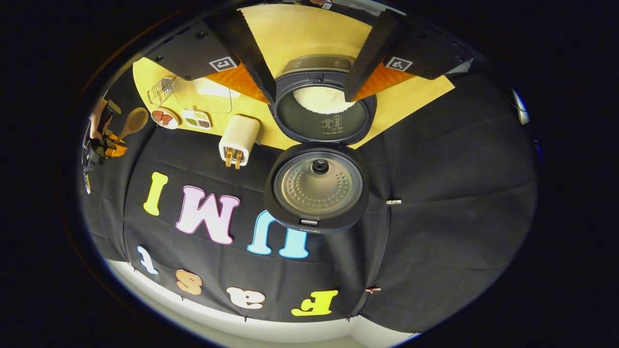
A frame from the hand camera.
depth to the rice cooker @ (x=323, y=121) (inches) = 17.0
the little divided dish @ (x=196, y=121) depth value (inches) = 22.0
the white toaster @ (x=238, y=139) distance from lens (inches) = 20.4
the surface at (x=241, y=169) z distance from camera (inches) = 30.3
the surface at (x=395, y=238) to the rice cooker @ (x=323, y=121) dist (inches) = 33.9
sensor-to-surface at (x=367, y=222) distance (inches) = 34.6
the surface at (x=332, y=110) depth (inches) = 16.4
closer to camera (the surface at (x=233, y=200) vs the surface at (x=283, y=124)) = surface at (x=283, y=124)
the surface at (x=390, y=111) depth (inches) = 17.2
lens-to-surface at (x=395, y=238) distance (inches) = 29.8
